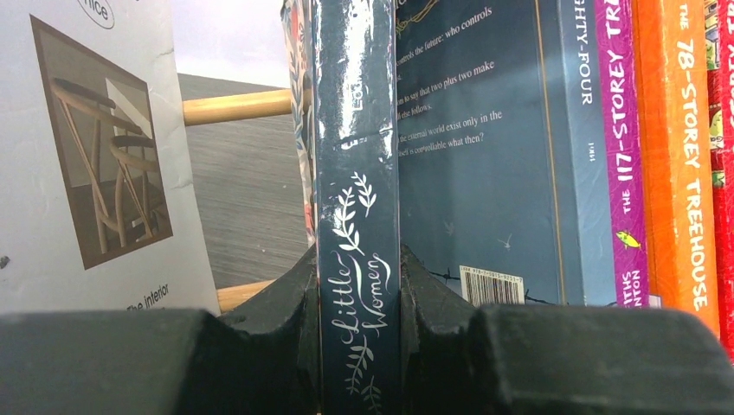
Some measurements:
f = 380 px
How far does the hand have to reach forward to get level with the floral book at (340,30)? About 11mm, forward only.
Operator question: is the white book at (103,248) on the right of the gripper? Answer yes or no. No
